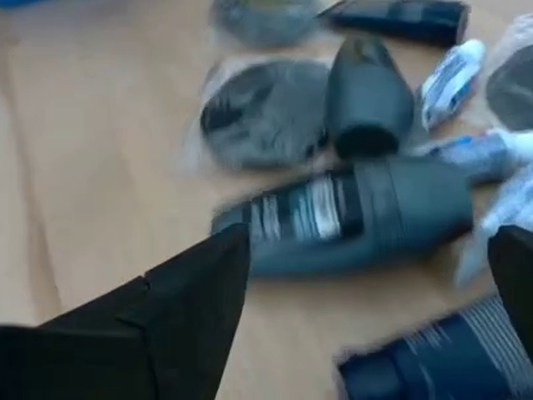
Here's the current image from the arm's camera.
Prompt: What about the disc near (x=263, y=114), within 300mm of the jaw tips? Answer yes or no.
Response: Yes.

